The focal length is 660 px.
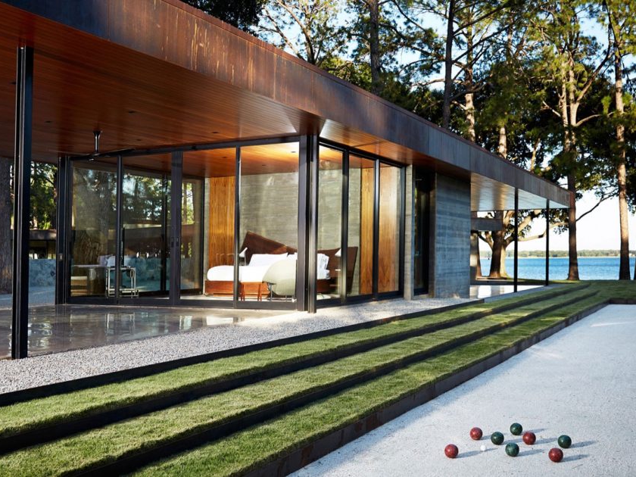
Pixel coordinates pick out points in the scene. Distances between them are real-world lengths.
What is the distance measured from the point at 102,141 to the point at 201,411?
6067 mm

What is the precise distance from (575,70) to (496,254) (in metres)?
7.50

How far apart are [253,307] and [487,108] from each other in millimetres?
13420

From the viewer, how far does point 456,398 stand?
18.6 ft

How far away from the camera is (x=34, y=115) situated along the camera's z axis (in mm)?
7547

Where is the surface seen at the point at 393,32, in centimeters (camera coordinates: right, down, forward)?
(232, -633, 2025)

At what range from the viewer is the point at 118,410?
3844 millimetres

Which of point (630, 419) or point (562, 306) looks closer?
point (630, 419)

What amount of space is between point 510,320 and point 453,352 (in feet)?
9.53

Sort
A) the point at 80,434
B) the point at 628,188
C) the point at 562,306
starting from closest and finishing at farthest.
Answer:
the point at 80,434, the point at 562,306, the point at 628,188

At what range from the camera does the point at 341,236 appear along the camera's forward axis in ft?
30.8

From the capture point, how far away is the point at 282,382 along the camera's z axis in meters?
5.00

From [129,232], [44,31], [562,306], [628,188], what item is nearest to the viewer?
[44,31]

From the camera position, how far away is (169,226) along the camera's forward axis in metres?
9.72

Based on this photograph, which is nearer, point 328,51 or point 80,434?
point 80,434

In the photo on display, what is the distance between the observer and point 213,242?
31.8ft

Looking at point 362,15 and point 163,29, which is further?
point 362,15

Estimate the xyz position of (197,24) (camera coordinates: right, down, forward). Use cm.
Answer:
(-101, -180, 555)

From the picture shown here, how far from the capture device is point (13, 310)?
190 inches

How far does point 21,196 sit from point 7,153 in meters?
6.25

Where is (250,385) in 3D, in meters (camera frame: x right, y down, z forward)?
(-0.51, 1.10, 4.90)

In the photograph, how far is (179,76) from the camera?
18.6ft

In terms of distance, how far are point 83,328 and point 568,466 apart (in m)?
4.97
